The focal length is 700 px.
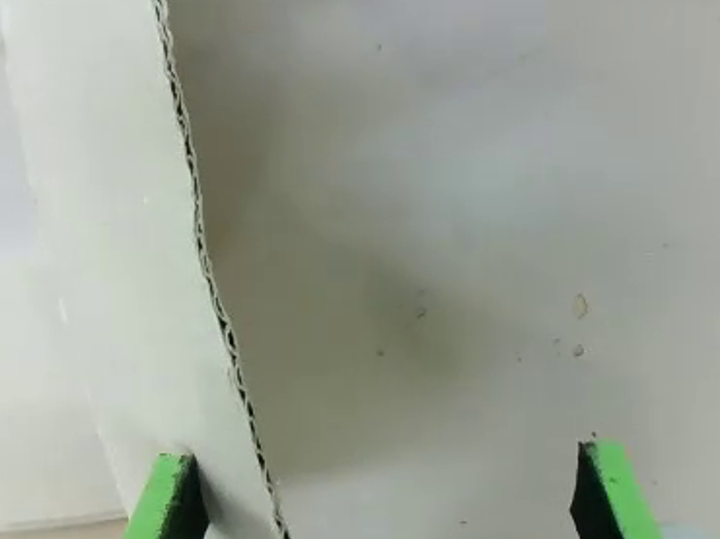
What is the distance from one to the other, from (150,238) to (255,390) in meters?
0.210

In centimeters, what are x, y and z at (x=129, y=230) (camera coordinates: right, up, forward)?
(-4.5, 0.8, 13.1)

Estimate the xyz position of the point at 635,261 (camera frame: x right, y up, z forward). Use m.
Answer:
(0.132, 0.004, 0.321)

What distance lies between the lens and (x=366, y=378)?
0.325 m

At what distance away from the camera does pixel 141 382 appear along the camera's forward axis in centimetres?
15.2

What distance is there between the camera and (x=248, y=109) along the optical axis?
304 mm

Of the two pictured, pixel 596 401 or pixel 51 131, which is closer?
pixel 51 131

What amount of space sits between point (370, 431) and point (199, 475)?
0.197 m

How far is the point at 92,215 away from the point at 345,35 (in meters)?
0.186

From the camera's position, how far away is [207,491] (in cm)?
13.8

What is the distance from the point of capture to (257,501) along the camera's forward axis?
0.120m

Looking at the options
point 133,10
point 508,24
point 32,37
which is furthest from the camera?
point 508,24

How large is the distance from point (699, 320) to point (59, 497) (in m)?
0.338

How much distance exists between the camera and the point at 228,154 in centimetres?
30.7

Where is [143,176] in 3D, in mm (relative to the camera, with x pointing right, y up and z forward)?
(-38, 17, 120)

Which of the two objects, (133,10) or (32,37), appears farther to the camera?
(32,37)

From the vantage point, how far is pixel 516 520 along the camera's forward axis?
0.340 m

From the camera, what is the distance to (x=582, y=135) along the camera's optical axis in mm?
310

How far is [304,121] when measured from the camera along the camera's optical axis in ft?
1.002

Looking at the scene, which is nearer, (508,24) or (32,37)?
(32,37)

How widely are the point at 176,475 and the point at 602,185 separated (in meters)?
0.249

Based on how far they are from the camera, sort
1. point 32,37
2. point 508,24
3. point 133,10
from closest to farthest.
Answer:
1. point 133,10
2. point 32,37
3. point 508,24

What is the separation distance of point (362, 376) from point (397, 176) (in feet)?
0.307
